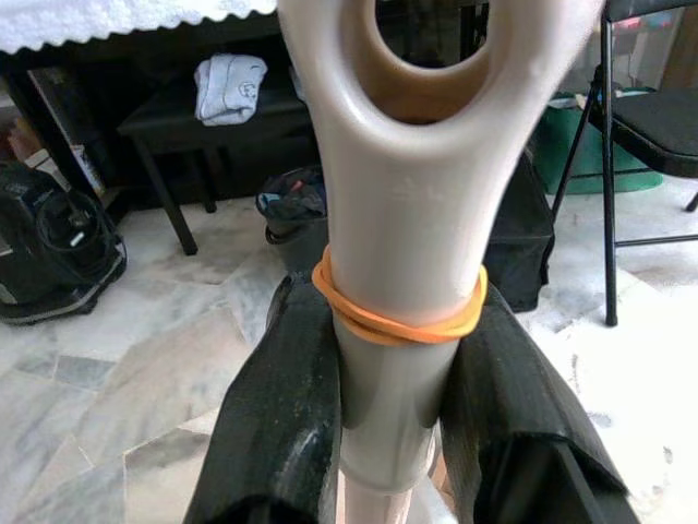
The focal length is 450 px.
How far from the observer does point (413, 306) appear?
0.060 m

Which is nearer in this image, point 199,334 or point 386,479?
point 386,479

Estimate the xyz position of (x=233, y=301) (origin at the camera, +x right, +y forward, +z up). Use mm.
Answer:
(-322, 1211, -114)

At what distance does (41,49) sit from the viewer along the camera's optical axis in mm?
1099

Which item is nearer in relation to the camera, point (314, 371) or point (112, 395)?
point (314, 371)

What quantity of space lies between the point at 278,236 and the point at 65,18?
2.311 feet

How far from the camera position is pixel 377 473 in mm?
92

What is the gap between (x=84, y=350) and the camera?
3.716ft

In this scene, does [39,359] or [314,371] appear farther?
[39,359]

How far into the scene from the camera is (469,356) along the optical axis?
74 mm

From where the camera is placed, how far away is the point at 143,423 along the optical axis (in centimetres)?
94.6

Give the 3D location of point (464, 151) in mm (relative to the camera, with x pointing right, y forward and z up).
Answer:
(17, 67, 16)

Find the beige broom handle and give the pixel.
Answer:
(405,219)

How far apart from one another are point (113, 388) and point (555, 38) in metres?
1.176

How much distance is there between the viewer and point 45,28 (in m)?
1.054

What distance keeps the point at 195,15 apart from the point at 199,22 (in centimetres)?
1.6

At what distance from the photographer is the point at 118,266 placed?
51.89 inches

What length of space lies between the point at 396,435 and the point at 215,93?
113.5cm
